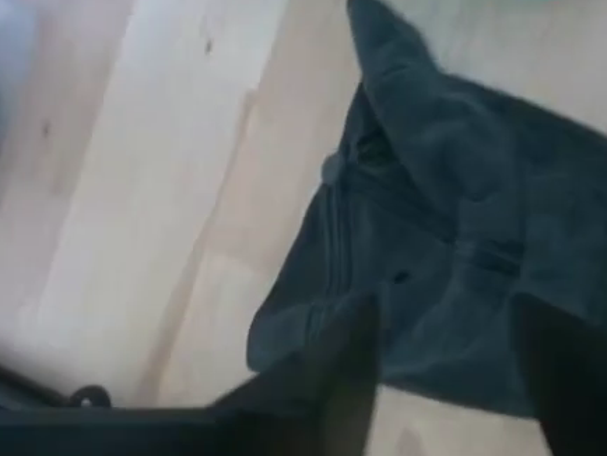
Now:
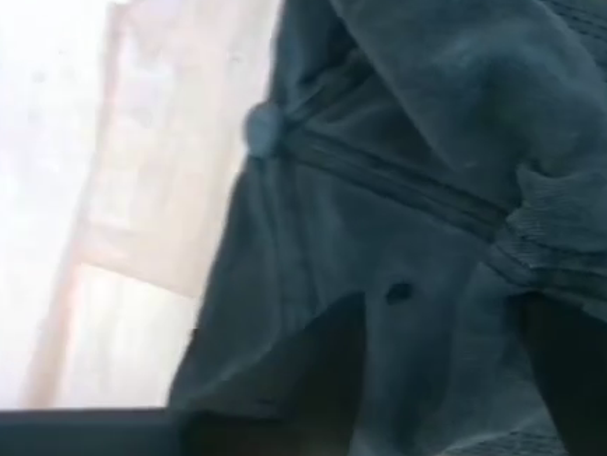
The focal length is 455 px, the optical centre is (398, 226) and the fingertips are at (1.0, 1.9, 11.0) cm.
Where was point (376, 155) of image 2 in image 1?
[397, 192]
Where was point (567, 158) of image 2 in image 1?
[483, 194]
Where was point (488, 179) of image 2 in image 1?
[447, 206]
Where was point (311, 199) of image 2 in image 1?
[357, 210]
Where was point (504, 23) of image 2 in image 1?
[453, 121]
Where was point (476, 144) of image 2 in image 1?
[440, 186]
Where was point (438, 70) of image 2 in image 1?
[420, 144]
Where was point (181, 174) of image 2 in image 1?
[277, 194]
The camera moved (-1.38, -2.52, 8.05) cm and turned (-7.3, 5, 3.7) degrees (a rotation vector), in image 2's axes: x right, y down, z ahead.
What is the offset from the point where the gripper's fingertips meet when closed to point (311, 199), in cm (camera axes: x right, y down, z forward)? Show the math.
Same point in image 1: (357, 210)
Lens distortion: small
With the camera's turn undone = (357, 210) rotated by (7.3, -5, -3.7) degrees = (313, 155)
Parallax in y = 155 − 199 = -44 px
Pixels from centre = 155 − 226 = -71 px
Depth = (focal length × move down − pixels from centre × move ahead) / parallax = (455 × (-2.52) − (-71) × 8.05) / (-44) = (-1146.6 − (-571.55)) / (-44) = -575.05 / (-44) = 13.1 cm
Right of the camera = (x − centre x) × depth / focal length = (311 − 398) × 13.1 / 455 = -2.5 cm
Down from the camera = (y − centre y) × depth / focal length = (199 − 226) × 13.1 / 455 = -0.8 cm
Offset = (right, down, depth) − fingertips = (-2.5, -0.8, 13.1) − (1.0, 1.9, 11.0) = (-3.5, -2.7, 2.1) cm
If I closed now, would that point be between the fingertips? no
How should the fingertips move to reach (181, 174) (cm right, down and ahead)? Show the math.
Same point in image 1: (277, 194)
Lens distortion: small
With the camera's turn undone = (277, 194) rotated by (7.3, -5, -3.7) degrees = (227, 143)
Parallax in x = 227 − 181 = 46 px
Pixels from centre = 227 − 398 = -171 px
Depth = (focal length × move right − pixels from centre × move ahead) / parallax = (455 × (-1.38) − (-171) × 8.05) / 46 = (-627.9 − (-1376.55)) / 46 = 748.65 / 46 = 16.3 cm
Right of the camera = (x − centre x) × depth / focal length = (181 − 398) × 16.3 / 455 = -7.8 cm
Down from the camera = (y − centre y) × depth / focal length = (174 − 226) × 16.3 / 455 = -1.9 cm
Offset = (right, down, depth) − fingertips = (-7.8, -1.9, 16.3) − (1.0, 1.9, 11.0) = (-8.8, -3.8, 5.3) cm
If I closed now, would that point be between the fingertips? no
